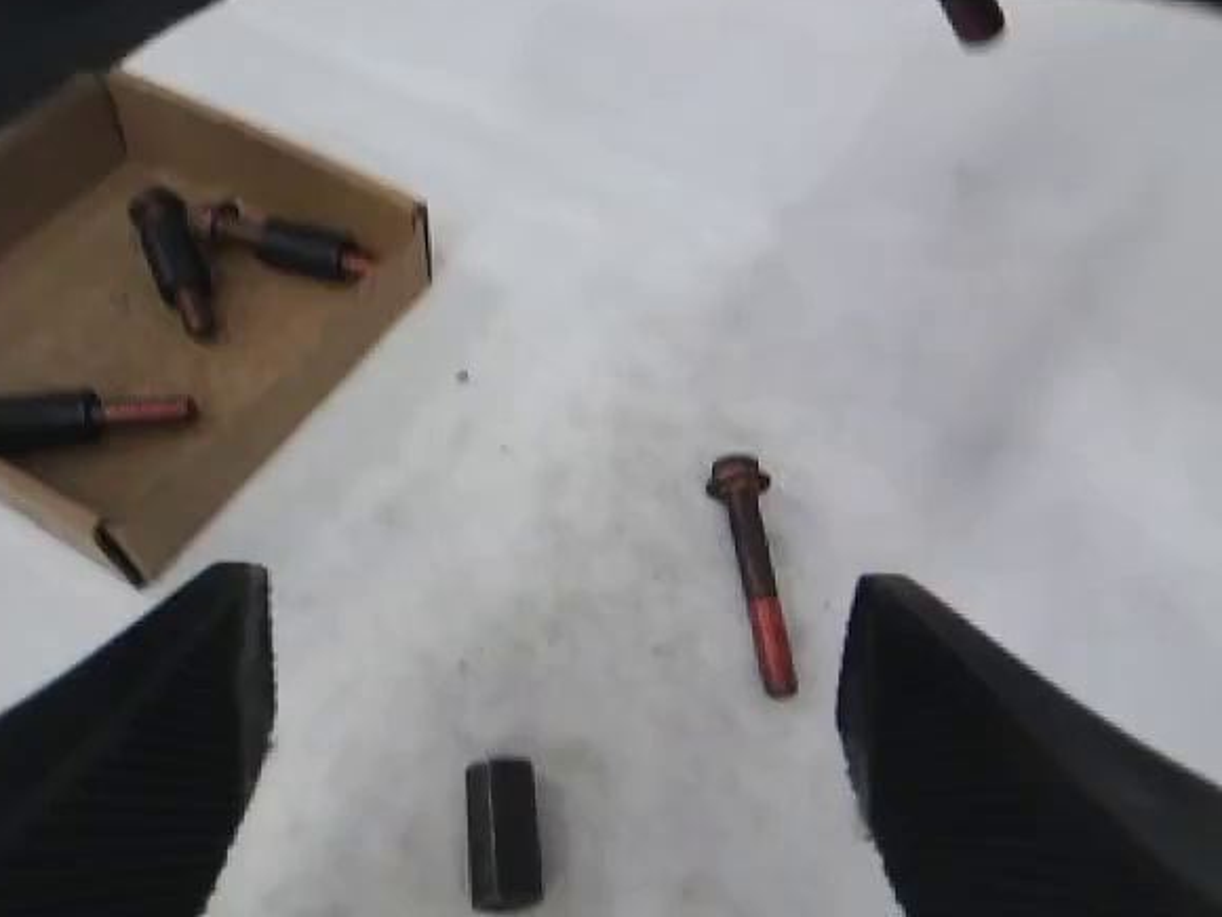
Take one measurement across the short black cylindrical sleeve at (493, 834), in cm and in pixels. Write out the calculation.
Real span: about 1.8 cm
Endpoints: (468, 836), (540, 833)
Apparent span = sqrt((540 - 468)^2 + (836 - 833)^2) = 72 px
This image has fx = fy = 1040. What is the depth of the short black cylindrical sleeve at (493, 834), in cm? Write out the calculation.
Distance from the camera = focal length * real span / apparent span = 1040 * 1.8 / 72 = 26.0 cm
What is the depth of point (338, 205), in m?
0.377
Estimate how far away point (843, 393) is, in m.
0.350
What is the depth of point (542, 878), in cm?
26.0
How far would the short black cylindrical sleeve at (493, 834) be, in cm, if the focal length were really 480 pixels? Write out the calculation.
Distance from the camera = focal length * real span / apparent span = 480 * 1.8 / 72 = 12.0 cm
